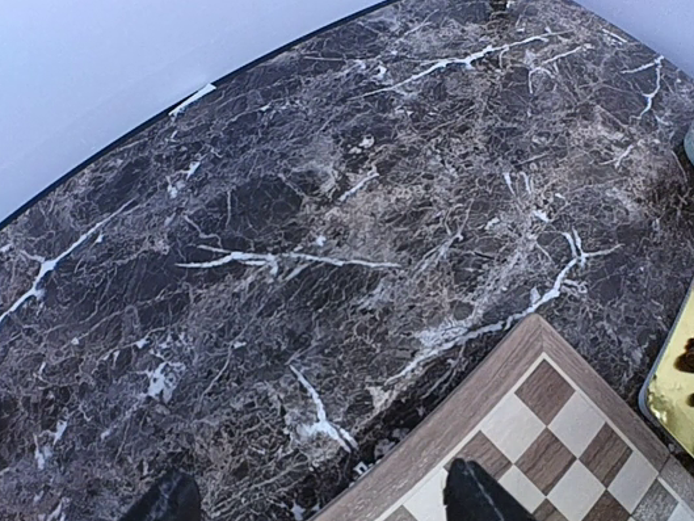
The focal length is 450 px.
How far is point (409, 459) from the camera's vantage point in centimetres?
23.3

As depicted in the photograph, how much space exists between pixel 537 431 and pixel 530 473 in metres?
0.025

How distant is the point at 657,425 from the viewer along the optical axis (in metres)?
0.259

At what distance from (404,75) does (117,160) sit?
30.4 cm

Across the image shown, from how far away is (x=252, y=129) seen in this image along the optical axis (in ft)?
1.332

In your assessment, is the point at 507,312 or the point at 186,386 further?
the point at 507,312

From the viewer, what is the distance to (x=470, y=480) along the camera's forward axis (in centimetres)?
8.1

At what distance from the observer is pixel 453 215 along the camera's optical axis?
0.352 meters

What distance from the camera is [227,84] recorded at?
0.441 meters

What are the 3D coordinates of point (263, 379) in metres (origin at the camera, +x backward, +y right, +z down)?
(-0.292, -0.056, 0.080)

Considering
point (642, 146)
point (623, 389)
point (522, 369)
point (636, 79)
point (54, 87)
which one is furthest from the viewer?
point (636, 79)

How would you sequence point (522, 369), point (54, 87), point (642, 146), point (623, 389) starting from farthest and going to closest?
point (642, 146)
point (54, 87)
point (623, 389)
point (522, 369)

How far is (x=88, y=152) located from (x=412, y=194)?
1.099 feet

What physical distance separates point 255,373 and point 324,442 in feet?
0.219

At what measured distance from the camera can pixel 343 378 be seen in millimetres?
292

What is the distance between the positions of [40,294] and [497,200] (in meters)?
0.398

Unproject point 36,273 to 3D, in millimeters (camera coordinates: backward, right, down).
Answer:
(-334, -276, 13)

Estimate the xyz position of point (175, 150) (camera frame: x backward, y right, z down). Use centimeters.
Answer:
(-39.6, -16.2, -10.4)

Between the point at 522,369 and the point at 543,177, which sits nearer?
the point at 522,369

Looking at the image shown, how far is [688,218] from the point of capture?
1.138 feet

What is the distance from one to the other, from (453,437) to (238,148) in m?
0.301

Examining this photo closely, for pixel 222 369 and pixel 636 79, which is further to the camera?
pixel 636 79

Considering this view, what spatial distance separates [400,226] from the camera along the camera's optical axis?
34.8cm
